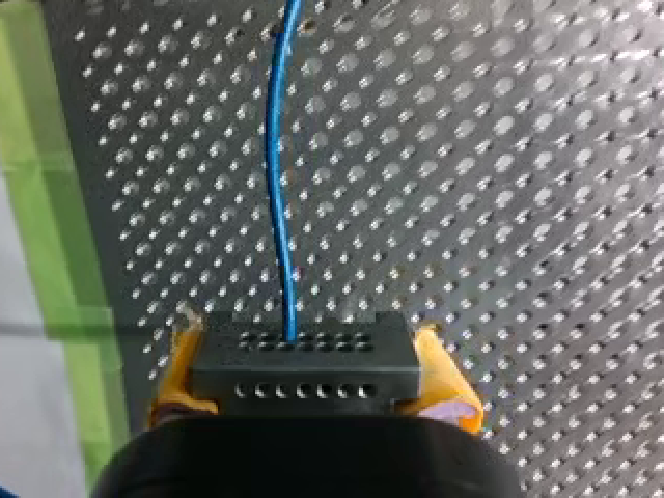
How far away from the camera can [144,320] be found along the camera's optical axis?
1.345 feet

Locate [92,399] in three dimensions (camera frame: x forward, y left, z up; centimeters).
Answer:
(43.5, 17.1, -10.7)

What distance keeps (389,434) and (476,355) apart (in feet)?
1.035

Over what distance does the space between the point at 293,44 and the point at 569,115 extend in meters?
0.149

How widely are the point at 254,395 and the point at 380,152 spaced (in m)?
0.258

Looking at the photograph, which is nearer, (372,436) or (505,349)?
(372,436)

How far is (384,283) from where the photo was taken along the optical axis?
377 mm

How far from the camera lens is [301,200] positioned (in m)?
0.367

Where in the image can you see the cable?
(277,187)

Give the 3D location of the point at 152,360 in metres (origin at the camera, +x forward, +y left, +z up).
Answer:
(0.417, 0.122, -0.075)

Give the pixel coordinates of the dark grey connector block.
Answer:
(306, 374)

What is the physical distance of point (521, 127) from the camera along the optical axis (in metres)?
0.339

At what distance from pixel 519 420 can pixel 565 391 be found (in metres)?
0.033

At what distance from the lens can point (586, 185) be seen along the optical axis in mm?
344

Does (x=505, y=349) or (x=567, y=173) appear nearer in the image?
(x=567, y=173)

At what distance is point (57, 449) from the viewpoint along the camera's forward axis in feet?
1.503

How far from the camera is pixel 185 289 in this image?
1.300 feet

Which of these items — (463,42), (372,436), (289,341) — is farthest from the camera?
(463,42)

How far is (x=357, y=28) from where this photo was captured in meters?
0.334
